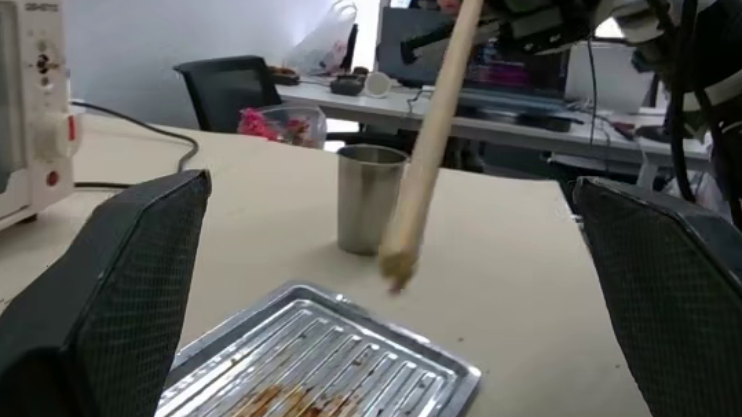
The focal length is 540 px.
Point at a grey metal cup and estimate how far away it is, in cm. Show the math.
Location: (371, 169)
Endpoints: (371, 255), (373, 146)
Size in the image = sqrt((373 - 371)**2 + (255 - 146)**2) = 109 px
Real size ~ 9.9 cm
Depth = focal length * real size / size in the image = 540 * 9.9 / 109 = 49.0 cm
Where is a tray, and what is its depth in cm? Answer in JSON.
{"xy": [306, 391], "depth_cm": 29.4}
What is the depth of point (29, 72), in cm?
41.1
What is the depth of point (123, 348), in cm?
6.5
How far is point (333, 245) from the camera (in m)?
0.50
